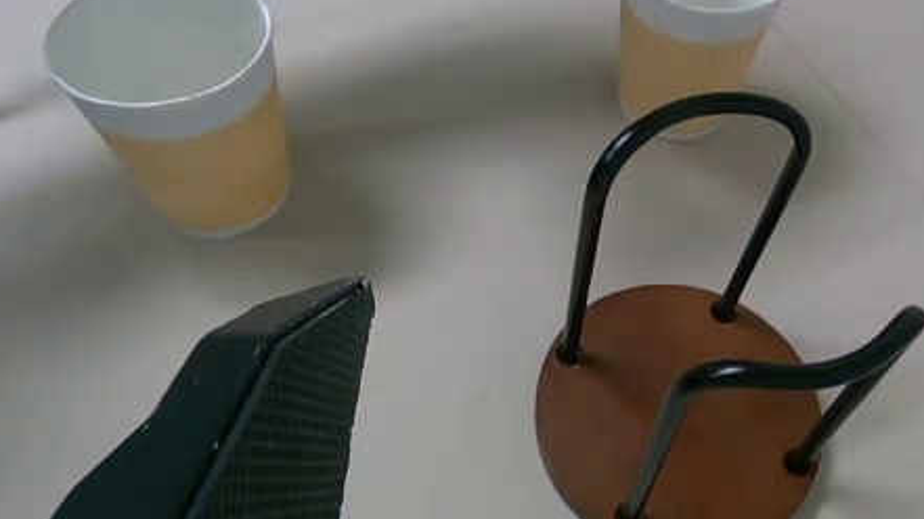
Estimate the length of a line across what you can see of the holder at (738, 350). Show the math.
Real span: about 10.2 cm
Edges: (578, 239), (841, 422)
Span in pixels = sqrt((841 - 578)^2 + (422 - 239)^2) = 320 px
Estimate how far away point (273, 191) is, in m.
0.331
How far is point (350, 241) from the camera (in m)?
0.338
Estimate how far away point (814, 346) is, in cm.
32.9
